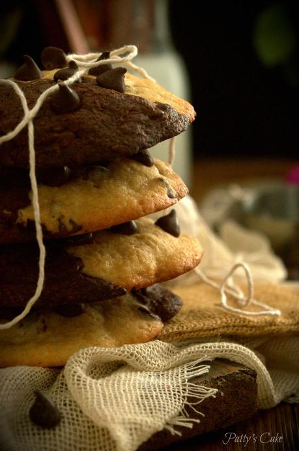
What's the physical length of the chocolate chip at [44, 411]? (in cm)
1 cm
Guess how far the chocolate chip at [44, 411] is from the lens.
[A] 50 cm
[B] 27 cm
B
